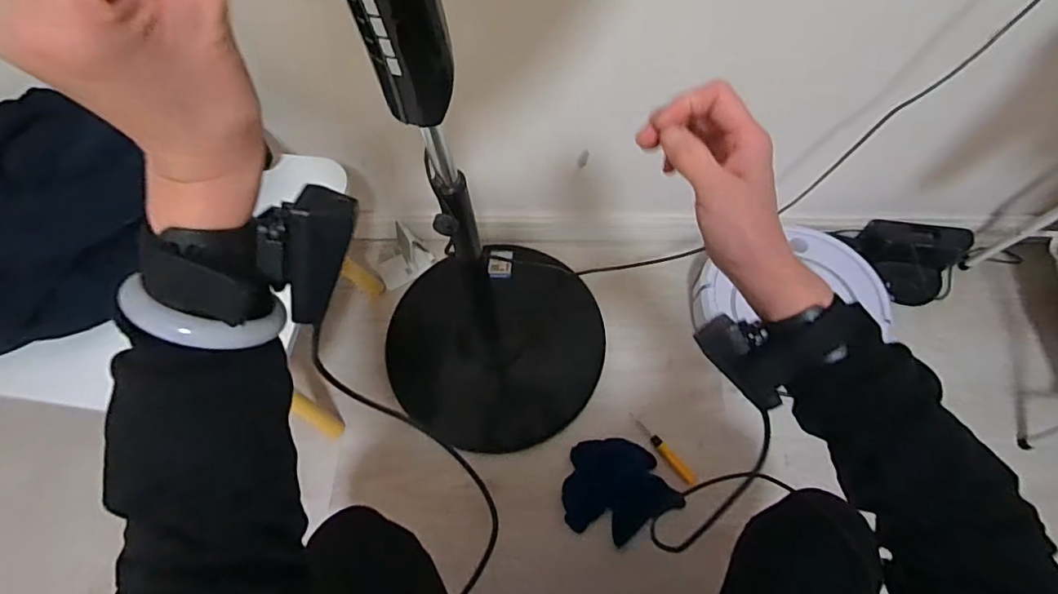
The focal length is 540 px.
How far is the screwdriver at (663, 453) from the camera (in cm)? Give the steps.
Edge pixels: (633, 416), (697, 483)
True size parallel to the image plane ≈ 14.7 cm
Apparent size = √((697 − 633)² + (483 − 416)²) = 93 px
Depth = focal length × true size ÷ apparent size = 540 × 14.7 ÷ 93 = 85.4 cm
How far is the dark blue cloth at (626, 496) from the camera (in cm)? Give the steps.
Edge pixels: (561, 498), (684, 498)
True size parallel to the image plane ≈ 18.9 cm
Apparent size = 684 − 561 = 123 px
Depth = focal length × true size ÷ apparent size = 540 × 18.9 ÷ 123 = 83.0 cm
